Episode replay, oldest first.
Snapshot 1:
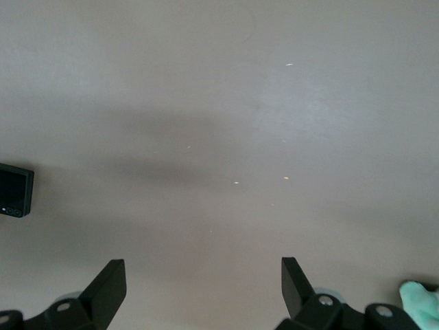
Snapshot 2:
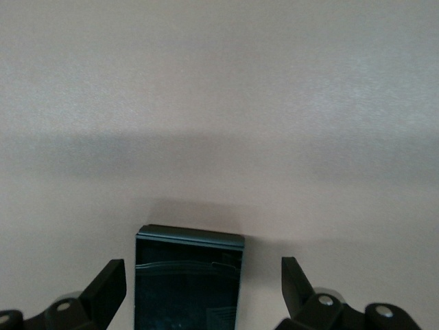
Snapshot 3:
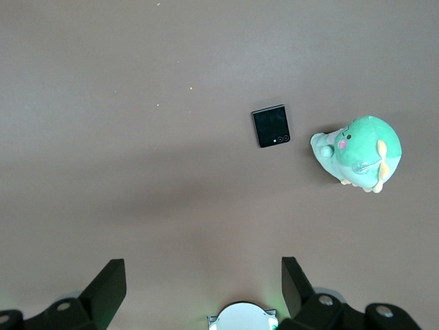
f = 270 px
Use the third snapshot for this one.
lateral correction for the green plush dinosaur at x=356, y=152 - Right
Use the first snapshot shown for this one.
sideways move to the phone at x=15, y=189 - 12.9 inches left
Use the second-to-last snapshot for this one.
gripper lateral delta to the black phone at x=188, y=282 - 0.4 inches left
